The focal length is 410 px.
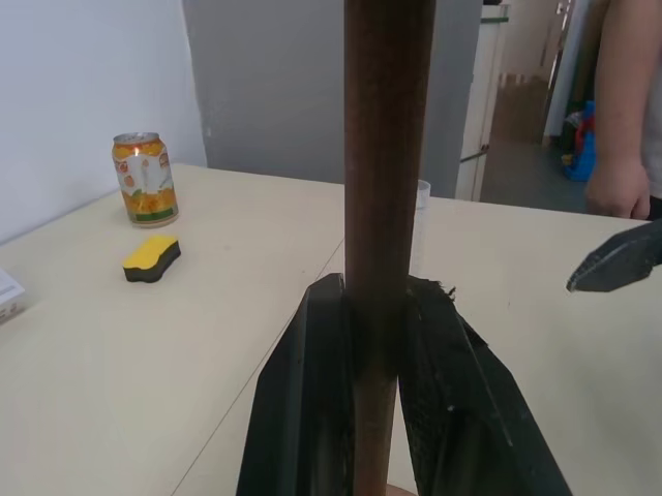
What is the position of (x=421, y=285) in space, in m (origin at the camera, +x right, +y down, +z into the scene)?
(0.019, 0.007, 0.084)

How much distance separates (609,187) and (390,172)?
752mm

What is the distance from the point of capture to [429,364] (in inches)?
2.58

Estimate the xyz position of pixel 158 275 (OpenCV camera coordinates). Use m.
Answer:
(-0.176, 0.025, 0.416)

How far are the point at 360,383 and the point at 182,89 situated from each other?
32.19 inches

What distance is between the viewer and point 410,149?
0.215ft

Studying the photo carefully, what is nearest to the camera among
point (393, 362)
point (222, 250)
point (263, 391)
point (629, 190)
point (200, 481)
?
point (263, 391)

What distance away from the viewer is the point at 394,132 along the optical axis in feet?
0.210

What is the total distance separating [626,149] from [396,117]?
2.477 ft

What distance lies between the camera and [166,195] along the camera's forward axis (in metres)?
0.523

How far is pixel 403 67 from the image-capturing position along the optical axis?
0.060 meters

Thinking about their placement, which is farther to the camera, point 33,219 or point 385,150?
point 33,219

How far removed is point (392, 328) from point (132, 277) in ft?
1.289

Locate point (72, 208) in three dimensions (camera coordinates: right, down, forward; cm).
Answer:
(-37.5, -6.2, 58.8)

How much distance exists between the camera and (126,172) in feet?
1.624

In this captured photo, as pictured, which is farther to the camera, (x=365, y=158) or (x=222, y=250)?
(x=222, y=250)

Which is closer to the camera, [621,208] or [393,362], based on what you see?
[393,362]

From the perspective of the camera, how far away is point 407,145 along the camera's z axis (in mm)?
65

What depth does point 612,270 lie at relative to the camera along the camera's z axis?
0.170 m

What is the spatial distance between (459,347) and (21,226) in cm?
62.4

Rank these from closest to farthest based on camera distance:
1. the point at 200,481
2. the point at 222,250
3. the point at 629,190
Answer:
the point at 200,481, the point at 222,250, the point at 629,190

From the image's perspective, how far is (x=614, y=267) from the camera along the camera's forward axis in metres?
0.169

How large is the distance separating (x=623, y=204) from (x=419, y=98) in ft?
2.452
